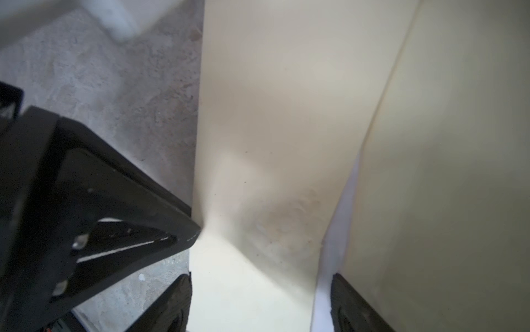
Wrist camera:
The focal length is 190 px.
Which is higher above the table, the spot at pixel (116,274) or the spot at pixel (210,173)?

The spot at pixel (116,274)

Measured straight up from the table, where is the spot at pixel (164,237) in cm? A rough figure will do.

2 centimeters

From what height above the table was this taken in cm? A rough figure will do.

9 centimeters

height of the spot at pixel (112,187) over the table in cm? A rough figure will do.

5 centimeters

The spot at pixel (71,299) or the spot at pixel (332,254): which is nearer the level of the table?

The spot at pixel (332,254)

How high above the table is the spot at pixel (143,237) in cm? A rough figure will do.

3 centimeters

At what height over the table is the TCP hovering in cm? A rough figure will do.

2 centimeters

